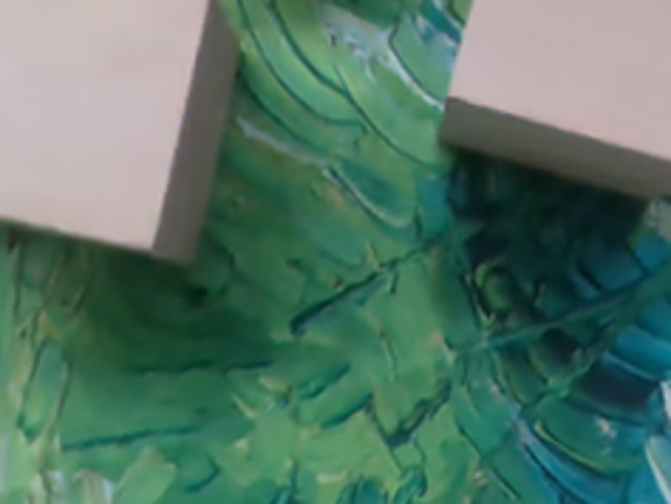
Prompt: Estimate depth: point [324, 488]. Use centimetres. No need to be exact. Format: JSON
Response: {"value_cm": 33}

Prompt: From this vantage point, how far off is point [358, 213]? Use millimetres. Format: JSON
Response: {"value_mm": 333}

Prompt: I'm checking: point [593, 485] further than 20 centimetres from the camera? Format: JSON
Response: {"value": true}

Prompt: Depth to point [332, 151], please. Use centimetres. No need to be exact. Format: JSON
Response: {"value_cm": 33}

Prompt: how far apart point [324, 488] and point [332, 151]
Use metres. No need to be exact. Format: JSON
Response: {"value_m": 0.09}

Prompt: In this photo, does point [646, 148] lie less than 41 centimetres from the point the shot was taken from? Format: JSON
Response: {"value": true}

